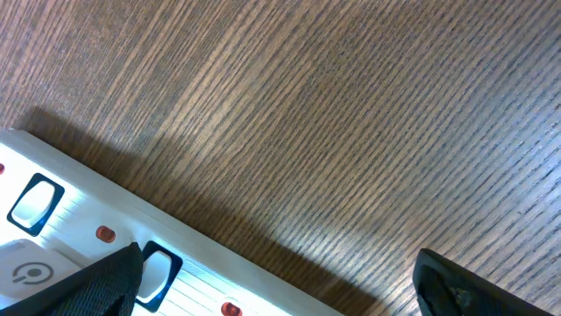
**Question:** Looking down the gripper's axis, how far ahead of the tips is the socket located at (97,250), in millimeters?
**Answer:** 9 mm

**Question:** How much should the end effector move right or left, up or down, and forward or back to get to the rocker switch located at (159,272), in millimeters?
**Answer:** 43 mm to the left, 9 mm down, 4 mm forward

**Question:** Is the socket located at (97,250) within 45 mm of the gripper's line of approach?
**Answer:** no

